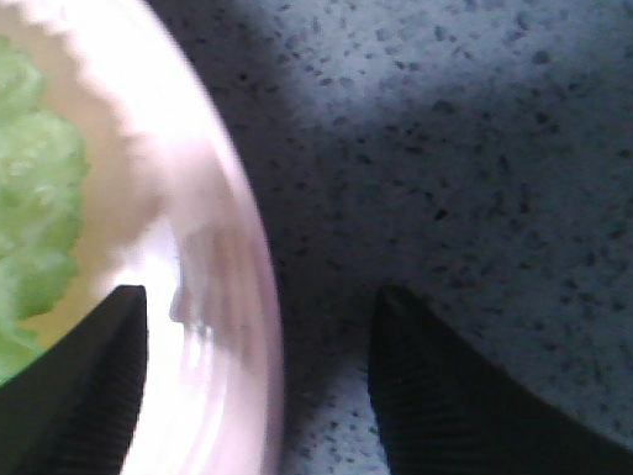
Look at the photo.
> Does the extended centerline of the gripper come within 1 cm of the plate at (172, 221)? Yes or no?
No.
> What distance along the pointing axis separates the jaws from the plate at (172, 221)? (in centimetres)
2.0 cm.
